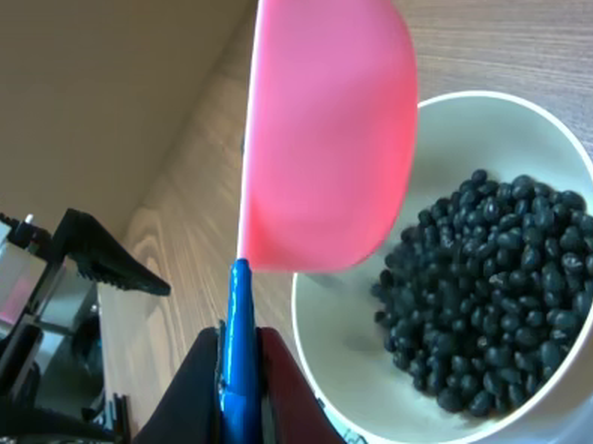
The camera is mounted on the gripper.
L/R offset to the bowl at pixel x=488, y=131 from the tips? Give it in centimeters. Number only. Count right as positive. +12.4
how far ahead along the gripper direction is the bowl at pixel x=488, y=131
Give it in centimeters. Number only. 16.2
